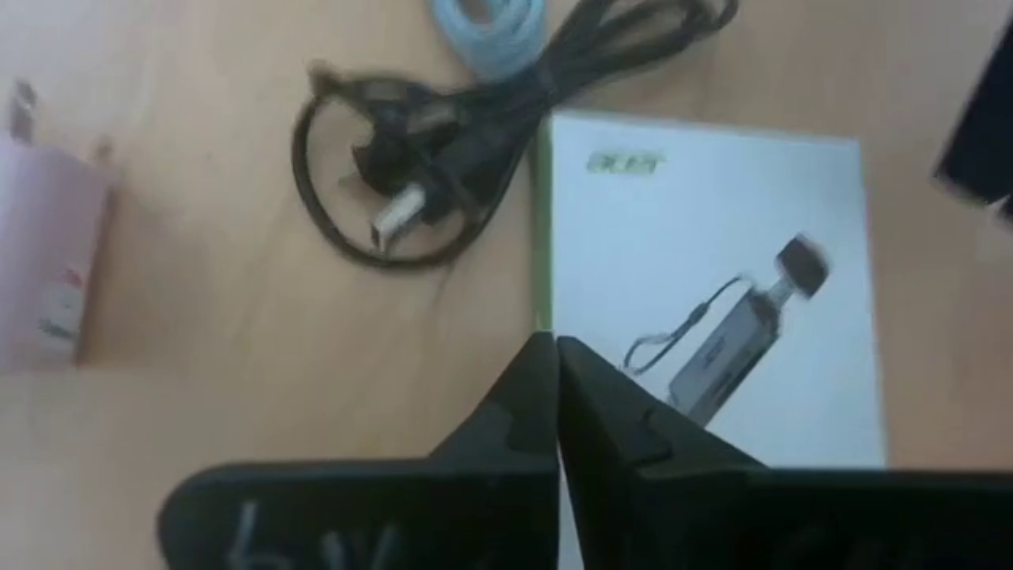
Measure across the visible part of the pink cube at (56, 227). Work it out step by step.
Actual size ≈ 4.7 cm
Edge pixels: (56, 148), (56, 371)
Apparent size = 371 - 148 = 223 px
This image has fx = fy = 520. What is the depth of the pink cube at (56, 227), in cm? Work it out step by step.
Depth = focal length × actual size / apparent size = 520 × 4.7 / 223 = 11.0 cm
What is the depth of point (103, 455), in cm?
11.3
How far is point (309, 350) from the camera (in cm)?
12.2
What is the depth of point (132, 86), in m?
0.12
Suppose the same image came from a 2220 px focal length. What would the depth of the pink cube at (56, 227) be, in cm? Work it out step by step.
Depth = focal length × actual size / apparent size = 2220 × 4.7 / 223 = 46.8 cm
